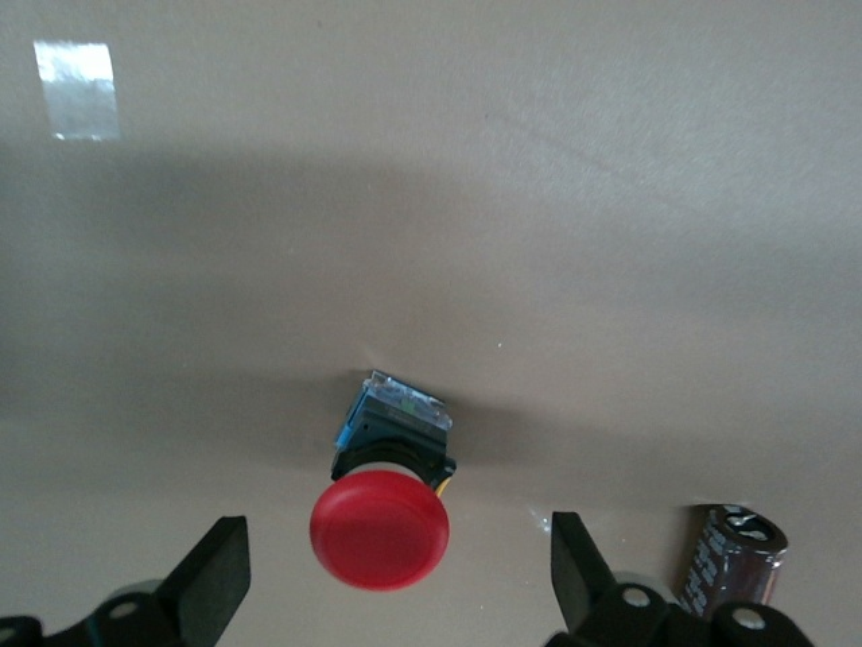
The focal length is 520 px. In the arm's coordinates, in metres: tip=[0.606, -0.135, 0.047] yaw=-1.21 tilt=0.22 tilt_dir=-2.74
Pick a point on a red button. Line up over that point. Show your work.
Red button: pixel (379, 522)
Where the gripper would land: (402, 526)
Error right in the image ~ -0.004 m
Error up in the image ~ 0.018 m
Image right, in the arm's axes = (cos(yaw), sin(yaw)) = (cos(-1.21), sin(-1.21)) = (0.353, -0.936)
Image up, in the arm's axes = (-sin(yaw), cos(yaw)) = (0.936, 0.353)
Move = error right * image right + error up * image up = -0.004 * (0.353, -0.936) + 0.018 * (0.936, 0.353) = (0.015, 0.010) m
Goal = tip + move = (0.606, -0.135) + (0.015, 0.010) = (0.621, -0.125) m
Length of the move = sqrt(0.015**2 + 0.010**2) = 0.018 m
Lined up to begin with (within 0.02 m)? 0.018 < 0.02, so yes
